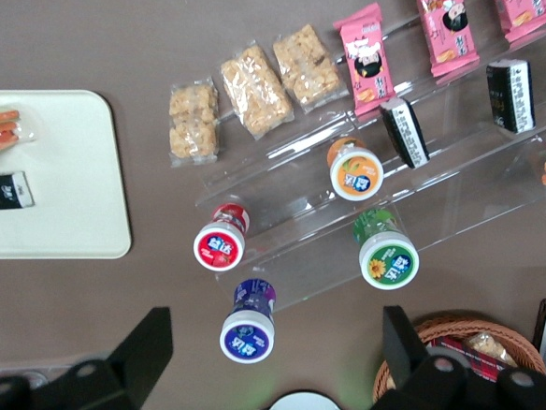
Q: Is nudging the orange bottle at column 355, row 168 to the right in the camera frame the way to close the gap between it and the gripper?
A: No.
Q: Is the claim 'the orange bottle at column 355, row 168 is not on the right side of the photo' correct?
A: No.
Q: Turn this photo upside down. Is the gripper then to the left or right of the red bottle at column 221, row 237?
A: Left.
